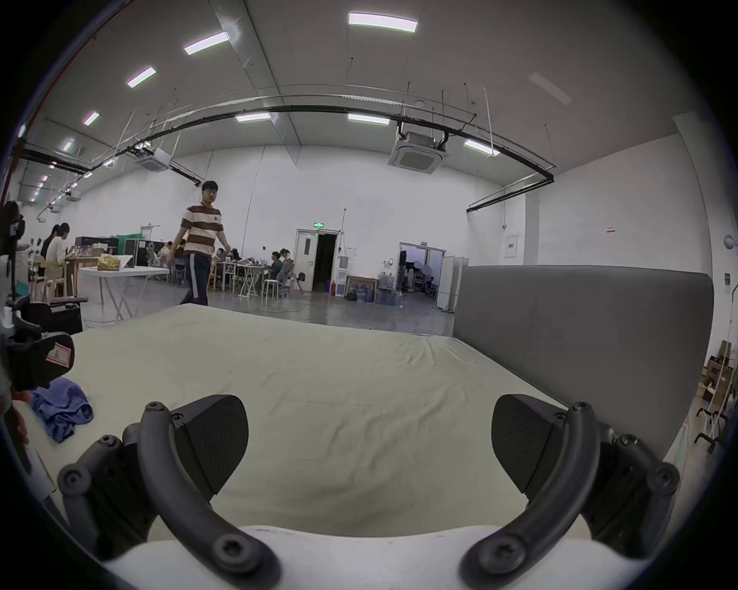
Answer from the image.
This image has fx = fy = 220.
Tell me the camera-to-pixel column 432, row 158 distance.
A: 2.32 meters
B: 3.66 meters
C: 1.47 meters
B: 3.66 meters
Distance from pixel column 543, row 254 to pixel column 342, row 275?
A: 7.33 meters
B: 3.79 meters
A: 7.33 meters
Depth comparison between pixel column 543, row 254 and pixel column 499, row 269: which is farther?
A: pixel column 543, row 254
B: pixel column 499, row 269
A: pixel column 543, row 254
